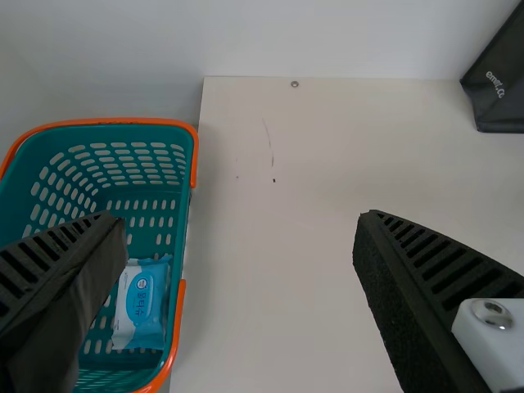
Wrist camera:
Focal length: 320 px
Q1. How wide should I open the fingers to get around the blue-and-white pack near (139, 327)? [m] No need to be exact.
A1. 0.08 meters

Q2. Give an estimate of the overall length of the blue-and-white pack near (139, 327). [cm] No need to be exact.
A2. 14 centimeters

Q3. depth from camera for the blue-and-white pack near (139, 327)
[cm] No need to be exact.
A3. 49 centimeters

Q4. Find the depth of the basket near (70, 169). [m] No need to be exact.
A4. 0.55 meters

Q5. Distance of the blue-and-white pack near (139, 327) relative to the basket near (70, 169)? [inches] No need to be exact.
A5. 11 inches

